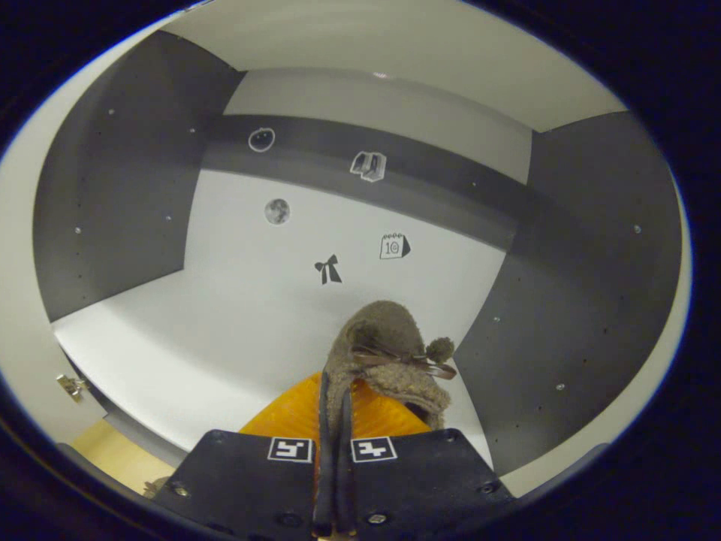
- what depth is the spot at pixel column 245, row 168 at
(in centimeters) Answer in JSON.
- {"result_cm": 29.2}
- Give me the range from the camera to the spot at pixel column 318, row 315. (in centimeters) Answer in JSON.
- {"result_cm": 35.2}
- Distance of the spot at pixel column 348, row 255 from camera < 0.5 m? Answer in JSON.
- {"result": true}
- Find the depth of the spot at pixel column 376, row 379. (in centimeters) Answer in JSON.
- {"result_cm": 11.8}
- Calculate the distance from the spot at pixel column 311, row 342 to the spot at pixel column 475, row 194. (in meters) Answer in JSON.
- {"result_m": 0.317}
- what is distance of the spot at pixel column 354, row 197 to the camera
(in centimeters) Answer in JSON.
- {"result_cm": 29.8}
